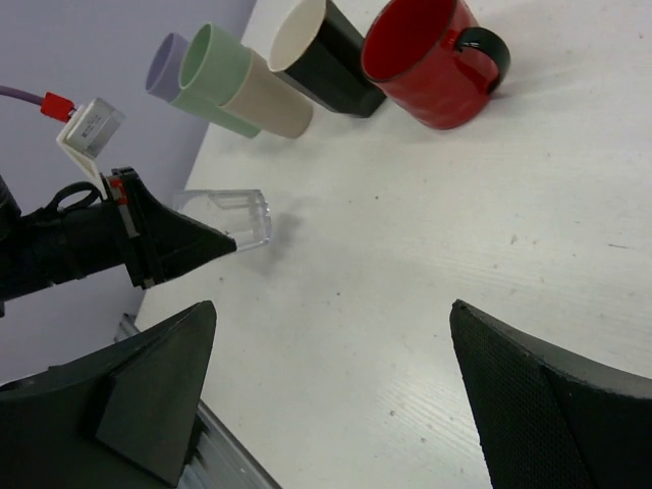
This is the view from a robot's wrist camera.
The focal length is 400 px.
1. If the beige cup at (x=266, y=102) and the red mug at (x=438, y=63) were towed in a line straight toward the camera, would the beige cup at (x=266, y=102) be in front?
[1] yes
[2] no
2
2. In the camera view, does sliding the red mug at (x=438, y=63) toward the black mug at (x=318, y=45) mean moving it right or left?
[1] right
[2] left
2
3. Counting the red mug at (x=438, y=63) and the black mug at (x=318, y=45), how many lie further right in the image than the black mug at (x=318, y=45): none or one?
[1] none
[2] one
2
4. Dragging both straight at the camera, does the beige cup at (x=266, y=102) reach it before the red mug at (x=438, y=63)?
[1] yes
[2] no
2
